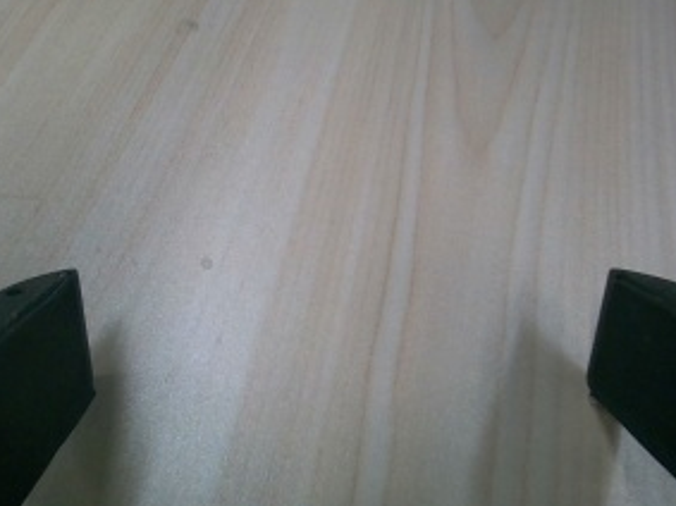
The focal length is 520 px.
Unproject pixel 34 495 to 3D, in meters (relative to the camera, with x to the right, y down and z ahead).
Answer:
(-0.051, 0.041, 0.082)

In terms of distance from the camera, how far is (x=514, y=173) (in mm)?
124

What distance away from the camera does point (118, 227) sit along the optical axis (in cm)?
10.7

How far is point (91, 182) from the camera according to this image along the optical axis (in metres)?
0.112

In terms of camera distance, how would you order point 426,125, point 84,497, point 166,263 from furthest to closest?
point 426,125 > point 166,263 > point 84,497

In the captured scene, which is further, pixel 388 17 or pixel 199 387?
pixel 388 17

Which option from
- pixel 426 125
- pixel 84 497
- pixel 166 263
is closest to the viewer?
pixel 84 497

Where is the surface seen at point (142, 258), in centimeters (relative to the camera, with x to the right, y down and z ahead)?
(-4.1, 0.1, 10.4)

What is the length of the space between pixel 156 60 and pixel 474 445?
0.116m

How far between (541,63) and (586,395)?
0.087m

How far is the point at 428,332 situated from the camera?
0.339ft

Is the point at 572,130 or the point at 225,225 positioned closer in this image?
the point at 225,225

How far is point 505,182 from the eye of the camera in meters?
0.122

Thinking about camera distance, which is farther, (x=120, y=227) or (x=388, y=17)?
(x=388, y=17)

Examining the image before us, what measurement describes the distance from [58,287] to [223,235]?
0.044m

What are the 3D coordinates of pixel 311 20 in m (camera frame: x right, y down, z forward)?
(-0.008, -0.064, 0.143)

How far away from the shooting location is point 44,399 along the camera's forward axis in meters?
0.064

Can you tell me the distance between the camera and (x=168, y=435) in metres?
0.089

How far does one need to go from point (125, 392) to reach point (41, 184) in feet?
0.173

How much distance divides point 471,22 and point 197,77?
78 mm

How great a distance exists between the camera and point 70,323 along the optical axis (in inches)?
2.81

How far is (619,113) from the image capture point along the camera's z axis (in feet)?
0.446

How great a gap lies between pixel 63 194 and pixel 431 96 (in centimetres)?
9.1
